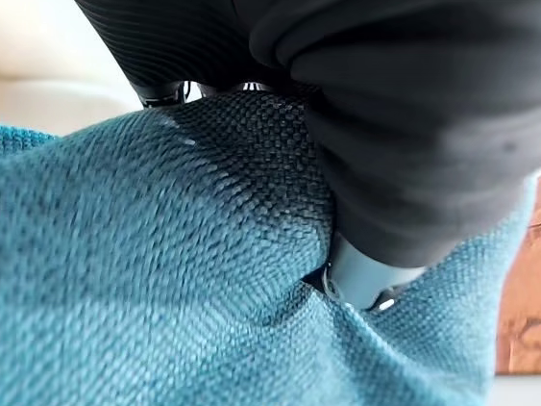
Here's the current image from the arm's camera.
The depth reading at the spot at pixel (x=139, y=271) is 2.4 in.
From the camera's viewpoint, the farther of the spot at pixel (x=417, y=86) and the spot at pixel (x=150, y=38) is the spot at pixel (x=150, y=38).
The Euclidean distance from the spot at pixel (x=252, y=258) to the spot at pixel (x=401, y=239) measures 1.4 in.
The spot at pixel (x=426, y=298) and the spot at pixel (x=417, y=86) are 2.6 in apart.
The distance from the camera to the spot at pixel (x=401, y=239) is 2.7 in.
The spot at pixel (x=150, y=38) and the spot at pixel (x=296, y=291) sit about 2.9 in from each other.
